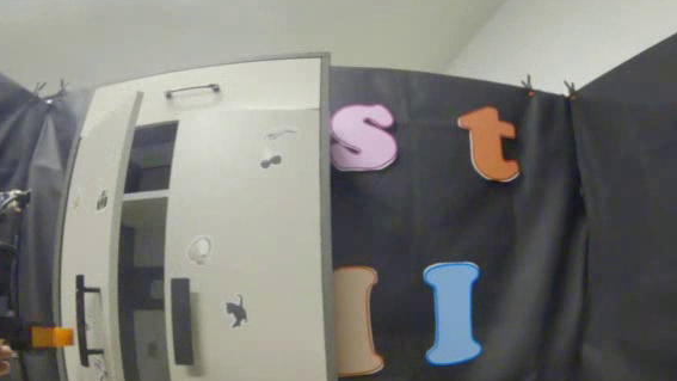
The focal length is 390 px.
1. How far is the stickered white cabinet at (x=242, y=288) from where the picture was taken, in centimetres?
around 58.5 cm
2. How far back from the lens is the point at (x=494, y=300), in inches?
around 38.5 in
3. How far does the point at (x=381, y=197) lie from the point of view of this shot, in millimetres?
around 1066 mm
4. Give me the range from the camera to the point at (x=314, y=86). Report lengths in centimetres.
around 77.5 cm
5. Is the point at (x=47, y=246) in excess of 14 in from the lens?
yep
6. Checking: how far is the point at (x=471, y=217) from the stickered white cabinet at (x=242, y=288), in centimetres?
around 72.4 cm
